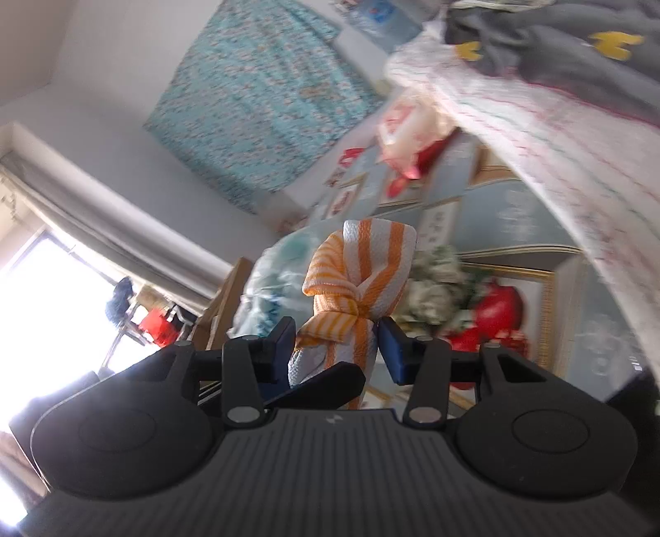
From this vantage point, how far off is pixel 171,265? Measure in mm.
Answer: Around 1739 millimeters.
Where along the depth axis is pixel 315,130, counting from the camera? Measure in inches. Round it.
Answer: Around 73 inches.
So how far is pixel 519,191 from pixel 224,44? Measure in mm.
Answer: Around 2005 millimeters.
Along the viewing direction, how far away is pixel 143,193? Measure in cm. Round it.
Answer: Around 166 centimeters.
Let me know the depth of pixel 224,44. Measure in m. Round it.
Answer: Around 1.52 meters.
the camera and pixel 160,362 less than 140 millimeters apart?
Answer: Yes.
